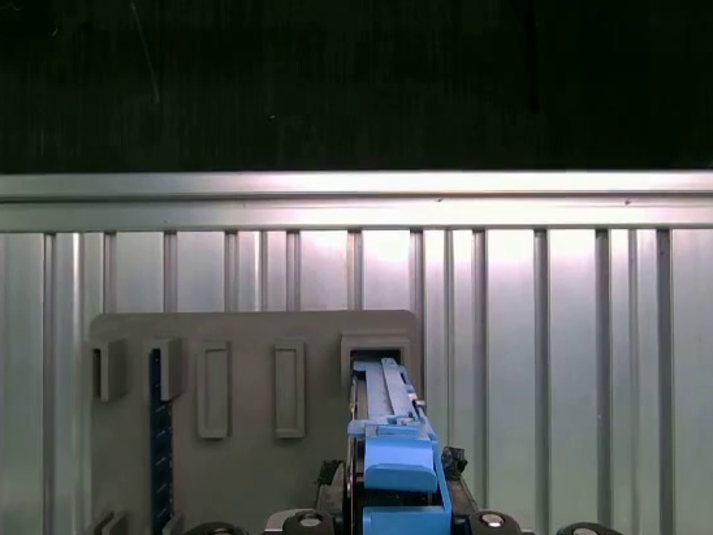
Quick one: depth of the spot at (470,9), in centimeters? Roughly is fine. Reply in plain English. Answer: Depth: 110 cm.
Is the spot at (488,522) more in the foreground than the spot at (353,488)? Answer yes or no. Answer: yes
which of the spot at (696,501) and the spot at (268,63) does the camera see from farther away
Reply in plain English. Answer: The spot at (268,63) is further away.
